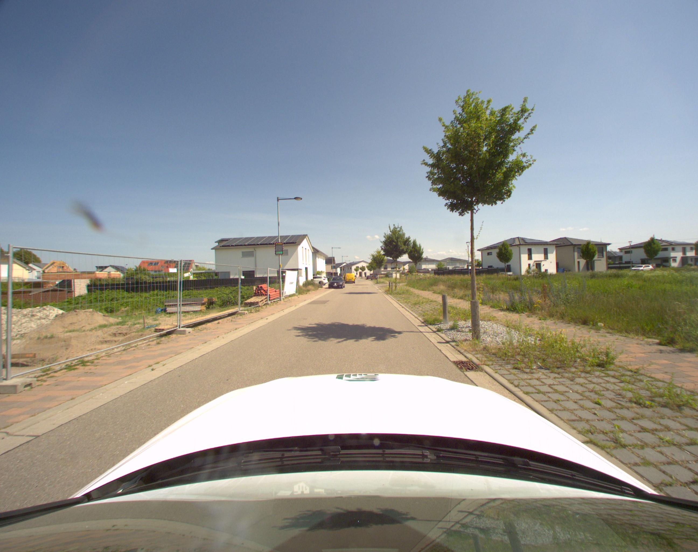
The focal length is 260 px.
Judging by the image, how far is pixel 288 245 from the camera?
33.2 m

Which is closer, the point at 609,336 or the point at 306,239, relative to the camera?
the point at 609,336

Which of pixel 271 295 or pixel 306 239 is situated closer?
pixel 271 295

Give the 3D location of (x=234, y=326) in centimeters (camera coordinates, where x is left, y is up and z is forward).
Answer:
(367, -158, 805)

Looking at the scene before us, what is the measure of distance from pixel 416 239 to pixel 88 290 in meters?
41.7

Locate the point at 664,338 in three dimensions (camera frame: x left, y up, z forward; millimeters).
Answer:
(-5624, -1150, 4728)

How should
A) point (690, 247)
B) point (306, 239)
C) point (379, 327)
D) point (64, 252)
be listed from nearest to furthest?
point (64, 252) → point (379, 327) → point (306, 239) → point (690, 247)

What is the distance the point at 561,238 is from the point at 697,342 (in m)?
72.4

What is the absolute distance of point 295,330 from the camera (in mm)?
7431

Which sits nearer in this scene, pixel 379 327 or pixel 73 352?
pixel 379 327

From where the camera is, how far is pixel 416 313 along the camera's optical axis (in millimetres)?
10098

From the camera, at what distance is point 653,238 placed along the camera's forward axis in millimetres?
47381

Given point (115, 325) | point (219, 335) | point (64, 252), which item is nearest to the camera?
point (64, 252)

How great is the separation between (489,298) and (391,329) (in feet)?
20.5

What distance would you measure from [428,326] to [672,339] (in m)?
4.61

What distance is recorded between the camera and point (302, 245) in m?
35.7

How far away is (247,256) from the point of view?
3381cm

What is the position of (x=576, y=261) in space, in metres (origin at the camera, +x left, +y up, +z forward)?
(-46.86, 2.59, 54.89)

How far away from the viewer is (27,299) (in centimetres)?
2588

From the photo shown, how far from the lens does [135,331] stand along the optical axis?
1614 cm

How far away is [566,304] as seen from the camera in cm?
757

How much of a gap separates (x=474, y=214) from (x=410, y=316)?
14.2 ft

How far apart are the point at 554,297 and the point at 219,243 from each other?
1533 inches
